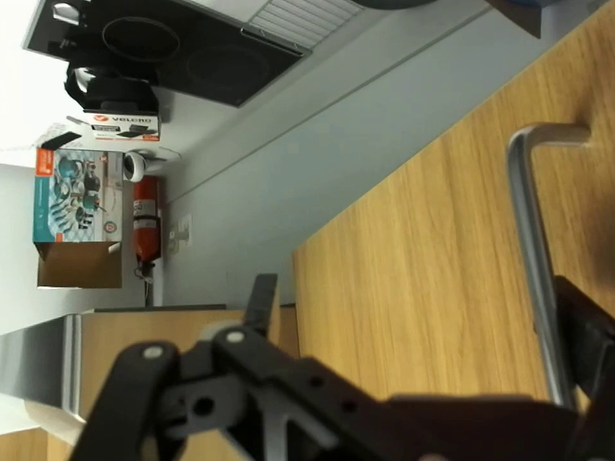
### Camera distance of the range hood at 24,358 in mm? A rough figure will do. Reply in plain English.
Somewhere near 510 millimetres.

### Which object lies further away from the lens, the surface at 294,88 or the surface at 558,33? Reply in plain English.
The surface at 294,88 is deeper.

### Depth reading at the surface at 554,410 in mm? A rough figure will do. Reply in plain English.
Looks like 92 millimetres.

### Could you estimate how far the surface at 374,38 is from the camera in mm? A rough figure will do. Reply in plain English.
Looks like 963 millimetres.

